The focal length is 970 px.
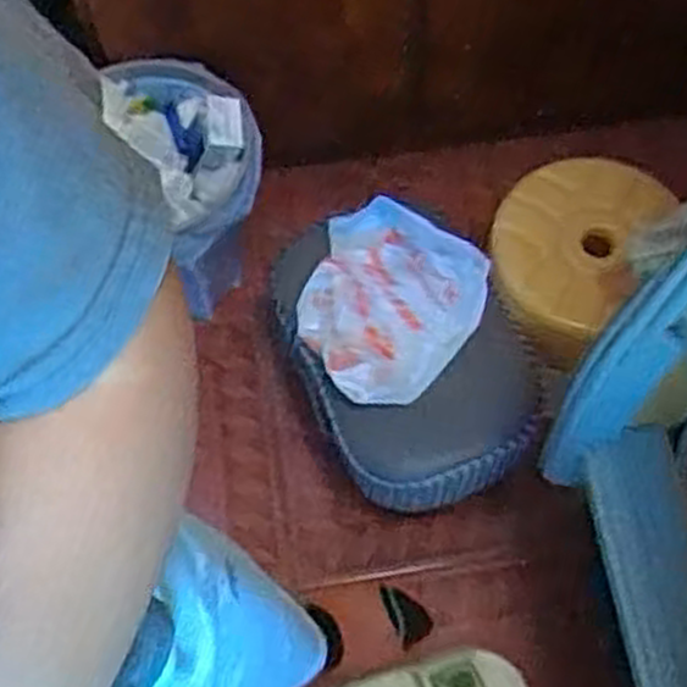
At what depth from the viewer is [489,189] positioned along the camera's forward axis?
140.4 cm

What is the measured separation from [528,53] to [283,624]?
962 millimetres

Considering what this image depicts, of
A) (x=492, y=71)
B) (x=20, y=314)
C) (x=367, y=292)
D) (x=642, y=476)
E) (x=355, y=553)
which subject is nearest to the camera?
(x=20, y=314)

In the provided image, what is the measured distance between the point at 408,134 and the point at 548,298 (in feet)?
1.66

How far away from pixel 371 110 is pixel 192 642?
1.09 m

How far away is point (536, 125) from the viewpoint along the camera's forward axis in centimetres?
148.2

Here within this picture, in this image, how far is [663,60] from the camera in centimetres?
136.5

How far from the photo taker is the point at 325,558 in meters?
1.24

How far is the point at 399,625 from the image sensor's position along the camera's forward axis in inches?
45.41

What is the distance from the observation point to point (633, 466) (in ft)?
2.96

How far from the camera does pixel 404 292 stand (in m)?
1.11

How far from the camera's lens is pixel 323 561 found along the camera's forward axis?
1235 millimetres

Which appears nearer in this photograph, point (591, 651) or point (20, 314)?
point (20, 314)

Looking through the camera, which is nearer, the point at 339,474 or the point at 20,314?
the point at 20,314

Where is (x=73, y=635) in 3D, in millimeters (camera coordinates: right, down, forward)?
(-64, 69, 237)

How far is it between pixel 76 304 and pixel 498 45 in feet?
4.10

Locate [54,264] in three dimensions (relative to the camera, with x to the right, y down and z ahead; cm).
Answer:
(-6.4, -1.8, 21.8)

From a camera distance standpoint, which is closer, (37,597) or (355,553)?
(37,597)

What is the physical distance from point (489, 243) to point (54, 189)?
3.197 ft

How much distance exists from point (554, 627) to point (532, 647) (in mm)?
35

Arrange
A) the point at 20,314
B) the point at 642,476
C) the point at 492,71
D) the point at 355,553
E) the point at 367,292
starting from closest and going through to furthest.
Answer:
1. the point at 20,314
2. the point at 642,476
3. the point at 367,292
4. the point at 355,553
5. the point at 492,71

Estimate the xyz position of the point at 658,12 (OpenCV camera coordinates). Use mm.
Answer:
(430, -452, 1294)

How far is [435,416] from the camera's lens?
1.09m
